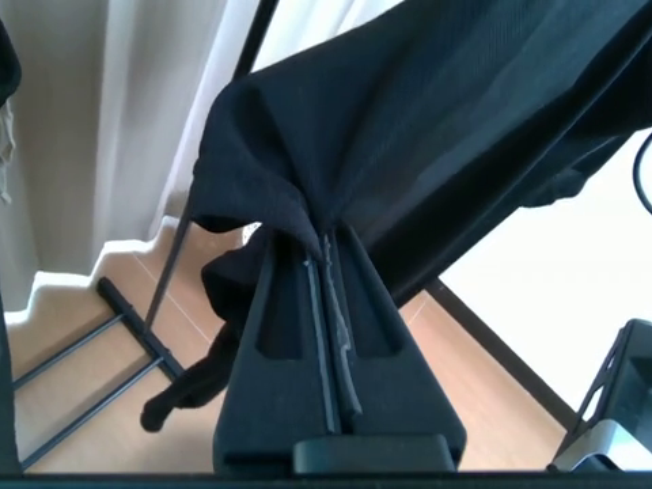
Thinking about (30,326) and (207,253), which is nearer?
(30,326)

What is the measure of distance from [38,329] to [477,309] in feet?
4.74

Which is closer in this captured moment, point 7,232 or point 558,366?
point 7,232

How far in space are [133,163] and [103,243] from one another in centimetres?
32.1

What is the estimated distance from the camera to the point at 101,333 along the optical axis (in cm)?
111.6

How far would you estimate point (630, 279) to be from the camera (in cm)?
136.3

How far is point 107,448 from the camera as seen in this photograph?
97.8cm

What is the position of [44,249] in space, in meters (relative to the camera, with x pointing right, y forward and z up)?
(-0.675, 0.978, -0.011)

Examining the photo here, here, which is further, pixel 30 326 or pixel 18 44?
pixel 30 326

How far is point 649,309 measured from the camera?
1.37 m

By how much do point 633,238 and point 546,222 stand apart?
0.22 m

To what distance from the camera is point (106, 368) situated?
1075 millimetres

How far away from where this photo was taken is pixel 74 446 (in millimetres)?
948

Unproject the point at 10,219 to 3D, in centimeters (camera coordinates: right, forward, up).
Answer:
(-61.1, 78.1, 4.9)

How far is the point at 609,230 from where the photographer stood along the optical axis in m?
1.33

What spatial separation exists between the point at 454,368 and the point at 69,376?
4.076ft

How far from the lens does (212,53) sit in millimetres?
826

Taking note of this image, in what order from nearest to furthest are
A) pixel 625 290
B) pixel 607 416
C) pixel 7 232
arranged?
1. pixel 607 416
2. pixel 7 232
3. pixel 625 290

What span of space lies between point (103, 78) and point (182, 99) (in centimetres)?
23.4

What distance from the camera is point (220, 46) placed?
83.1 centimetres

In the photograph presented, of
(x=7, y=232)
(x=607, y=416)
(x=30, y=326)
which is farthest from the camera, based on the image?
(x=30, y=326)

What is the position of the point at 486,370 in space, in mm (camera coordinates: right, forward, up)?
(583, 1677, -462)

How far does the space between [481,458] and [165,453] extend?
1.00m
